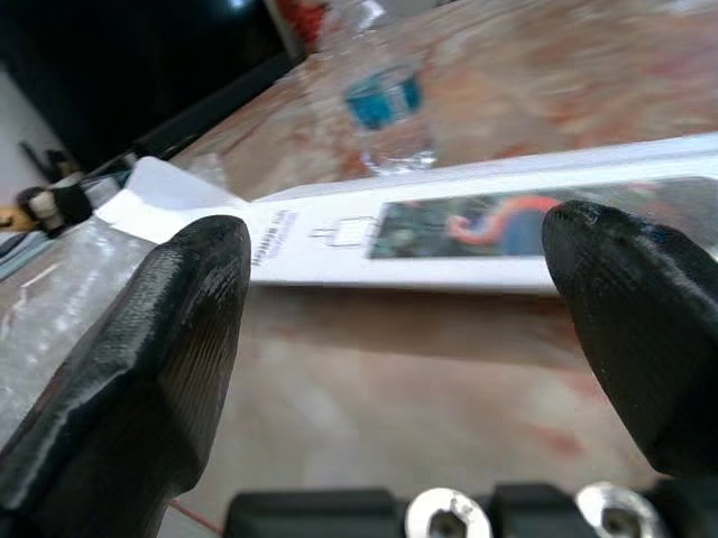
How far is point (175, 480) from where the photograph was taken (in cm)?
6.6

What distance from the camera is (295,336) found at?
0.212m

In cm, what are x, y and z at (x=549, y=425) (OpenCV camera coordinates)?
(5.6, 4.8, 13.2)

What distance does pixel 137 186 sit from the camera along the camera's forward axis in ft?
0.846

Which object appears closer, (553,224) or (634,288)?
(634,288)

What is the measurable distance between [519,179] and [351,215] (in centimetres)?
7.4

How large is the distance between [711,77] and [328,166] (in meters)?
0.247

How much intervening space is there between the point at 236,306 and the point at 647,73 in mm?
308

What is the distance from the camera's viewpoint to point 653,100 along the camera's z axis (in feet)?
0.829

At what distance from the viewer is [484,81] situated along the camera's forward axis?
0.385 m

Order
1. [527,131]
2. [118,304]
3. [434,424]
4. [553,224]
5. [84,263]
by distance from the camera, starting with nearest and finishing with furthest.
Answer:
[118,304] → [553,224] → [434,424] → [84,263] → [527,131]

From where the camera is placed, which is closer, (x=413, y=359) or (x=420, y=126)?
(x=413, y=359)

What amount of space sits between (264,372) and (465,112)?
9.82 inches

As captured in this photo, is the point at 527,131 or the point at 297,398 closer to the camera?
the point at 297,398

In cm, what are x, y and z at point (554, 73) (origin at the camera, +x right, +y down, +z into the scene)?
(14.8, -14.2, 34.0)

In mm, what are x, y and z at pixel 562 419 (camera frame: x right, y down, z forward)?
(60, 46, 132)

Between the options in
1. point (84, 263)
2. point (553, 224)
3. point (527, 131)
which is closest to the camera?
point (553, 224)

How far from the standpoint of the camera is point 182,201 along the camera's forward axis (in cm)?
26.0

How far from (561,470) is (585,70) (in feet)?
0.990

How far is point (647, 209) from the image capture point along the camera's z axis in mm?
143

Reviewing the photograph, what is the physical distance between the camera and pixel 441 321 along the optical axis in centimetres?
18.2

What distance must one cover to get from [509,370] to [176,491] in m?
0.115

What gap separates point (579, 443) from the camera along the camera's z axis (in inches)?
4.91
